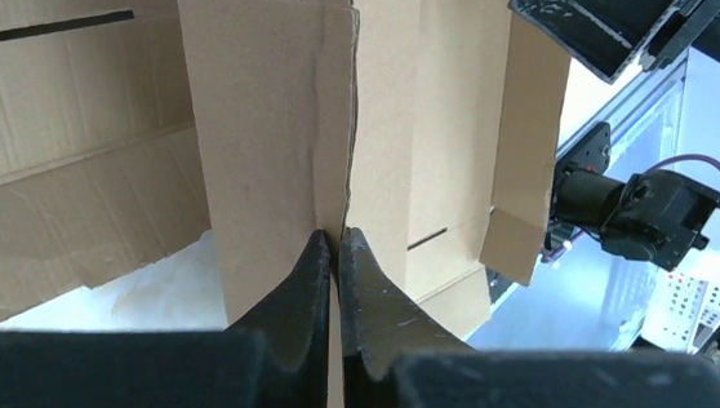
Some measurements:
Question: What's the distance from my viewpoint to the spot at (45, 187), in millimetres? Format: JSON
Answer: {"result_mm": 260}

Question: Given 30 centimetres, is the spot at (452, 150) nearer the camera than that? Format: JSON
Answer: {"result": false}

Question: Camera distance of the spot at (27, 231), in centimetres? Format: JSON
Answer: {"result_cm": 25.8}

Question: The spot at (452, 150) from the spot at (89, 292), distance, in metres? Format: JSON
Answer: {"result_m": 0.290}

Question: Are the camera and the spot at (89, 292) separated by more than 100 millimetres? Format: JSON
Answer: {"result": true}

